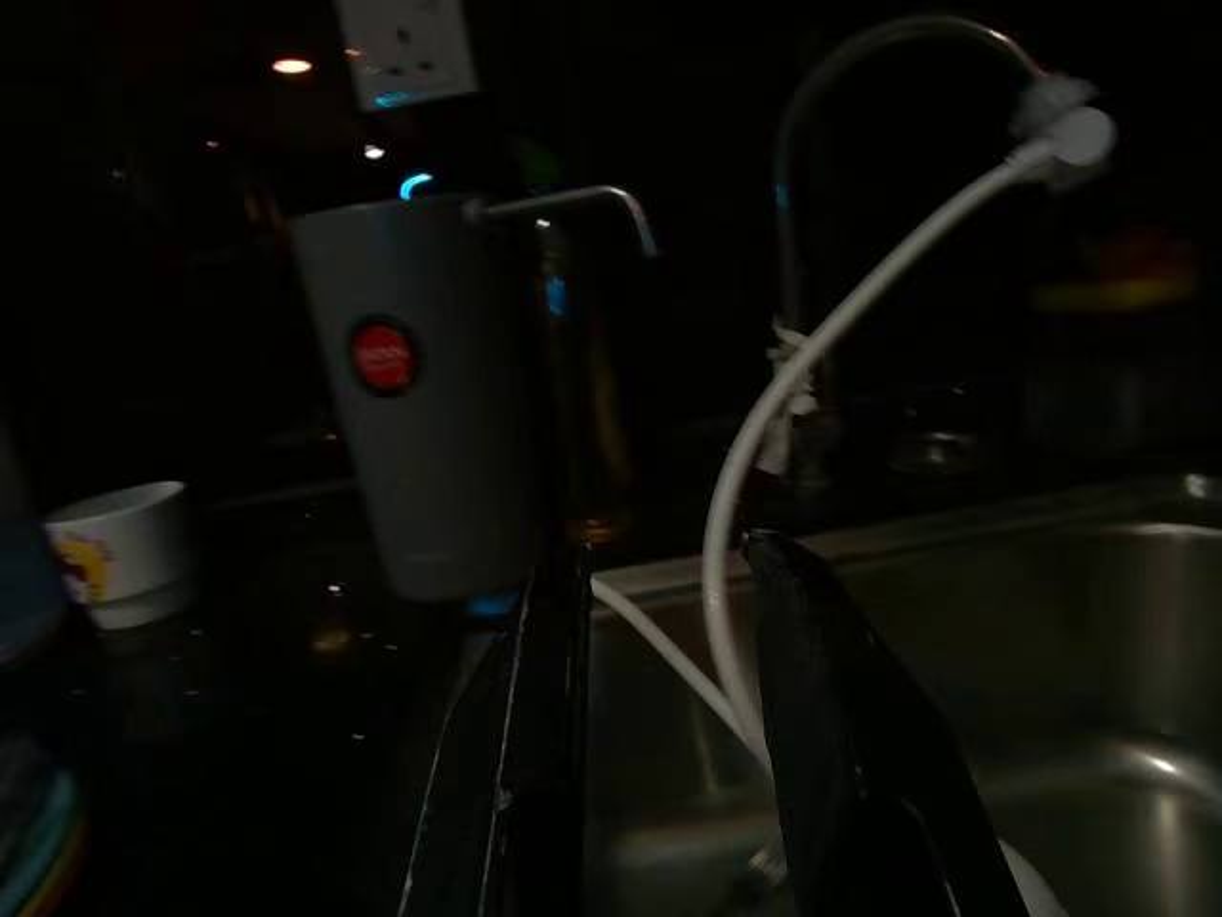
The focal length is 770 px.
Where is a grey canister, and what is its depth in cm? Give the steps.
Pixel: (409, 285)
Endpoints: (387, 202), (491, 591)
Apparent size = √((491 - 387)² + (591 - 202)²) = 403 px
Real size ≈ 23.3 cm
Distance from the camera = focal length · real size / apparent size = 770 · 23.3 / 403 = 44.5 cm
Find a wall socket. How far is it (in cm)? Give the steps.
Pixel: (409, 56)
Endpoints: (349, 57), (465, 35)
Apparent size = √((465 - 349)² + (57 - 35)²) = 118 px
Real size ≈ 8.2 cm
Distance from the camera = focal length · real size / apparent size = 770 · 8.2 / 118 = 53.5 cm
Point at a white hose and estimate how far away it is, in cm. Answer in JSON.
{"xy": [1033, 153], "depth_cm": 38.7}
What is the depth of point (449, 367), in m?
0.44
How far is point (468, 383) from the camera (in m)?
0.45
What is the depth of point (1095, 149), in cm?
37.8
